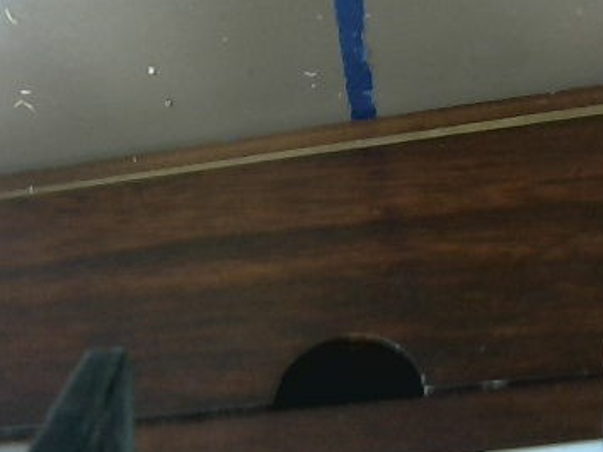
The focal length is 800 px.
Query: Does the point at (302, 57) lie beyond 0.14 m of the camera? (Y/N)
Result: Y.
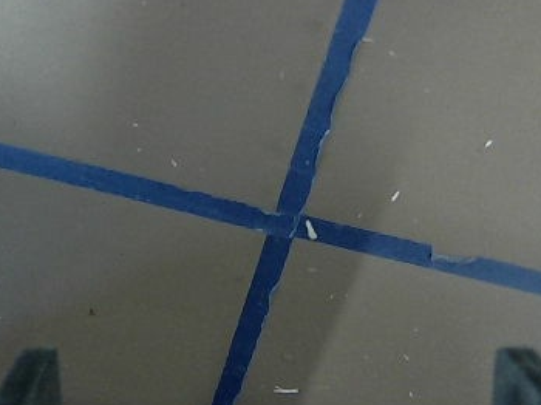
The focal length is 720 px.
Query: Does the point at (252, 116) lie beyond 0.1 m of the camera? (Y/N)
Result: Y.
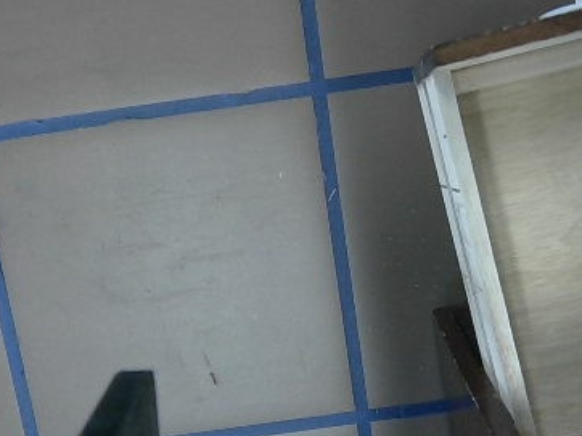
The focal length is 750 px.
Query: Does the point at (446, 250) lie beyond 0.3 m of the camera? (Y/N)
Result: Y.
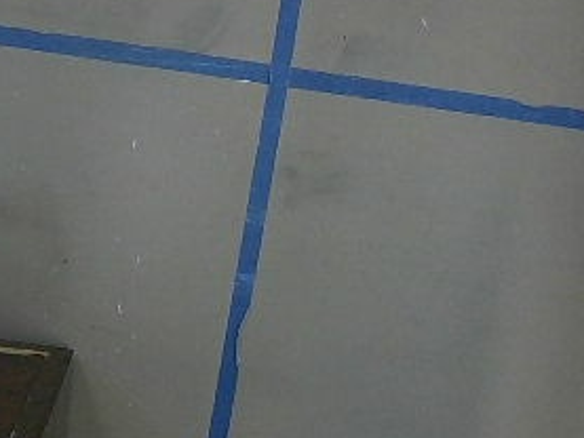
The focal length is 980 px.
Query: Does the point at (197, 325) lie beyond 1.1 m of the camera? (Y/N)
Result: N.
